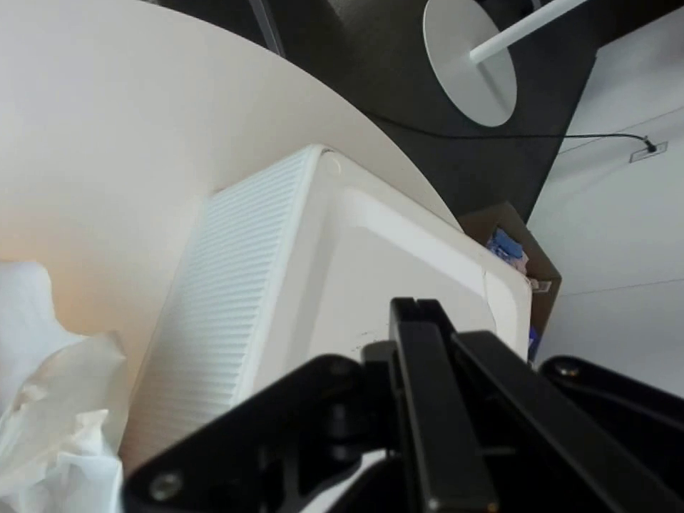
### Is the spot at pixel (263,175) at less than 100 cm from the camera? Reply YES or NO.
YES

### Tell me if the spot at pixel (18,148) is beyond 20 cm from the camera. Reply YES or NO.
YES

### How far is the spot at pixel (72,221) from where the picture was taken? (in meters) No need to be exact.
That's 0.39 m.

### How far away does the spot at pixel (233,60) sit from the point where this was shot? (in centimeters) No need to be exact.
I'd estimate 50 cm.

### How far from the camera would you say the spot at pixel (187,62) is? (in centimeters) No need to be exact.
Estimated at 47 cm.

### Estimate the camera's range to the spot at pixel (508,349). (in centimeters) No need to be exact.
The spot at pixel (508,349) sits about 13 cm away.

